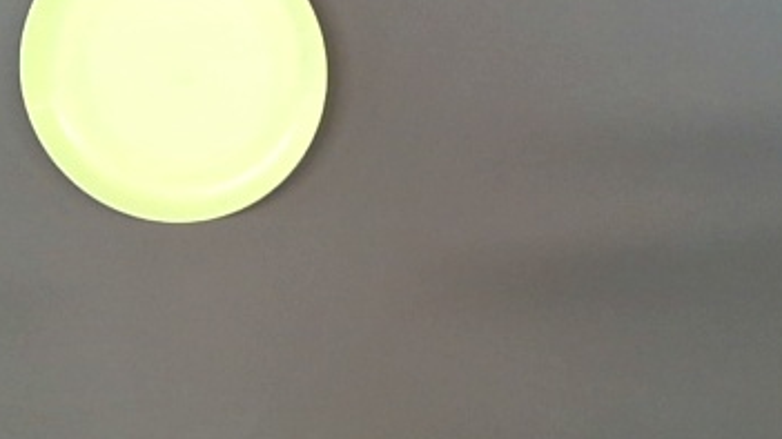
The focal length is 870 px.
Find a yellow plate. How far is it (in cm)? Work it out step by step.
Location: (172, 41)
Edge pixels: (21, 70), (326, 70)
Span in the image = 326 - 21 = 305 px
True span ≈ 18.4 cm
Distance from the camera = focal length · true span / span in the image = 870 · 18.4 / 305 = 52.5 cm
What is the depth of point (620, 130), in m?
0.54
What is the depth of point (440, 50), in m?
0.53
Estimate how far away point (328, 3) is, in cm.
52.4
